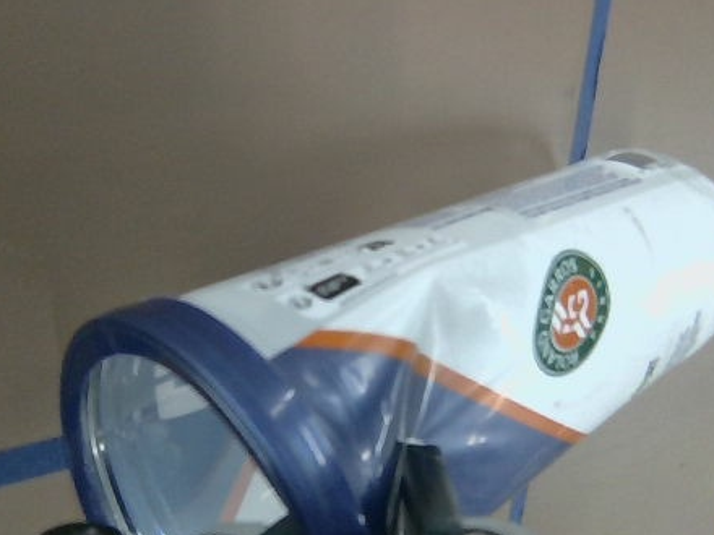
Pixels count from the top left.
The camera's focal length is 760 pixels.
Prompt: Pixel (12, 419) and pixel (330, 18): which one is nearer to the camera?
a) pixel (12, 419)
b) pixel (330, 18)
Response: a) pixel (12, 419)

Prompt: Where along the depth axis is pixel (344, 29), counting from the camera?
a) 54 millimeters
b) 106 millimeters
c) 412 millimeters
d) 209 millimeters
Response: d) 209 millimeters

Prompt: Please tell me the depth of pixel (200, 328) as seen from the camera.
a) 32 millimeters
b) 65 millimeters
c) 130 millimeters
Response: c) 130 millimeters

